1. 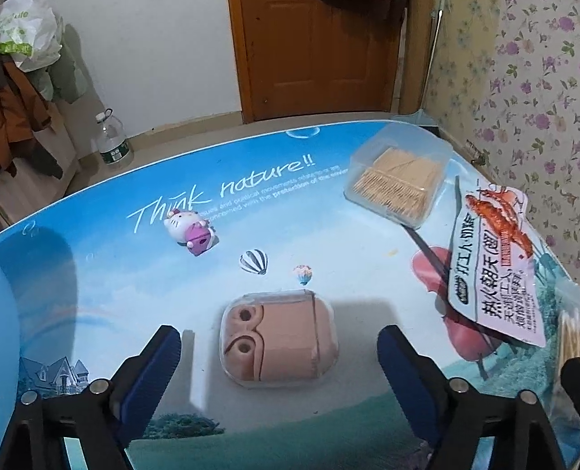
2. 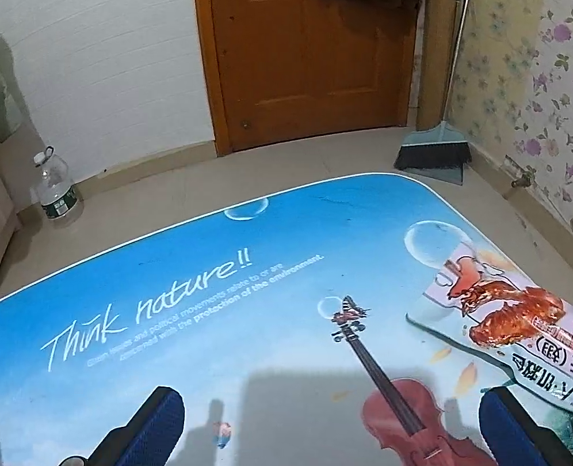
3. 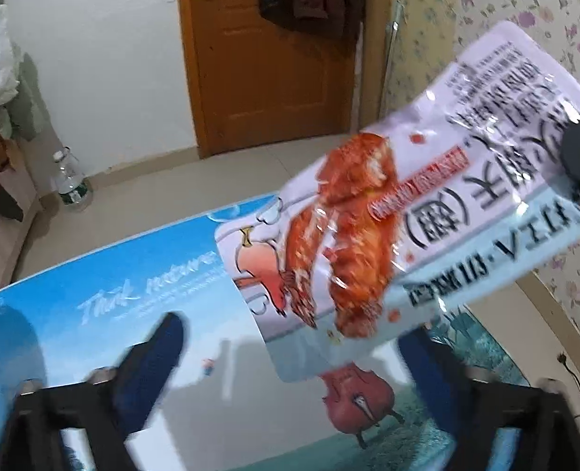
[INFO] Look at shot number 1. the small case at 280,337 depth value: 10.0 cm
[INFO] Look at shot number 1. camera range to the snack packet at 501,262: 14.4 cm
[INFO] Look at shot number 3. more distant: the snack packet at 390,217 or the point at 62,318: The point at 62,318
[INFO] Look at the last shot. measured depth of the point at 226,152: 153.8 cm
